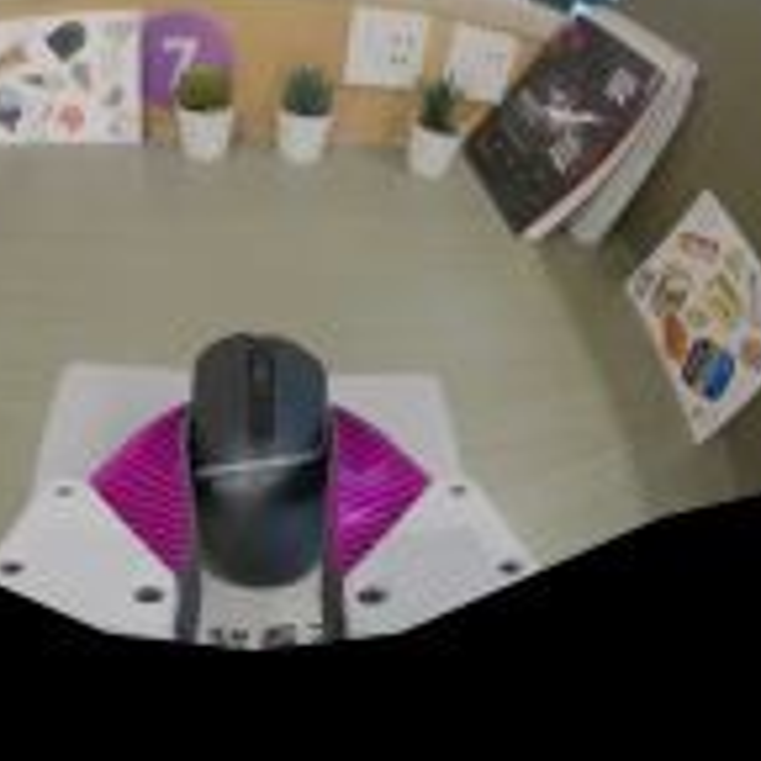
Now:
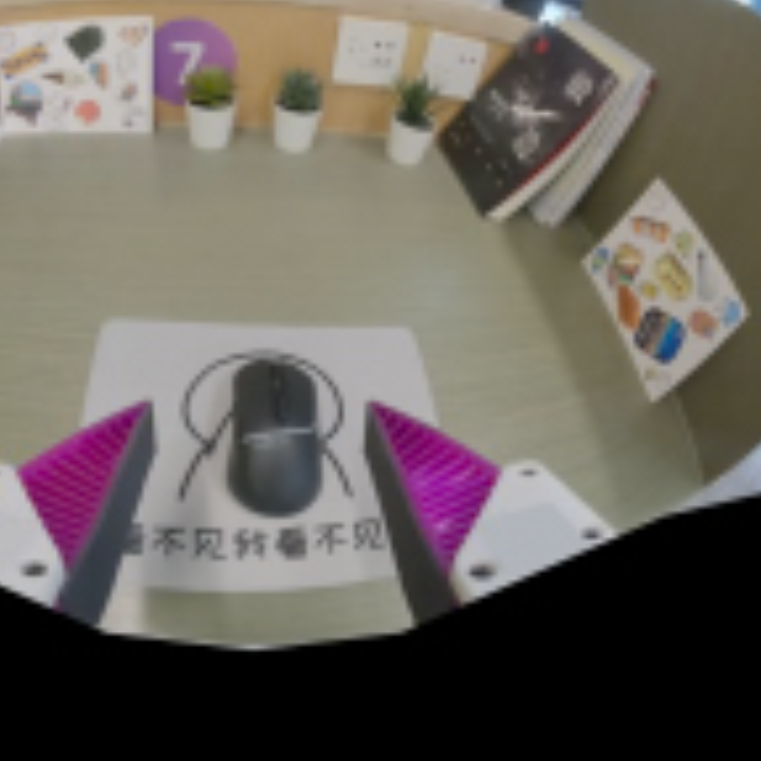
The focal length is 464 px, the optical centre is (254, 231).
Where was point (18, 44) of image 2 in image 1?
out of view
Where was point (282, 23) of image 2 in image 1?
[286, 16]
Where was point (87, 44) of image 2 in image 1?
[68, 43]
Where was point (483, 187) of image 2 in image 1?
[516, 202]
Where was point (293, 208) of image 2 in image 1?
[298, 228]
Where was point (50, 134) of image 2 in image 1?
[31, 144]
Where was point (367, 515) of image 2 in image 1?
hidden
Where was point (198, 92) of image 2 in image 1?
[190, 94]
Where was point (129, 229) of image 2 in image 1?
[106, 253]
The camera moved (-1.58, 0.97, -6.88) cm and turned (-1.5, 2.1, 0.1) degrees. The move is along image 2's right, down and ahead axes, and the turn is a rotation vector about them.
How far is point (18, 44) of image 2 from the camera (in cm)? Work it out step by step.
In image 1: out of view, so can't triangulate
Depth by eye ≈ 48.2 cm
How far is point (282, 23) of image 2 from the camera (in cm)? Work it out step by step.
In image 1: (286, 16)
Lens distortion: too large to triangulate
Depth by eye ≈ 50.1 cm
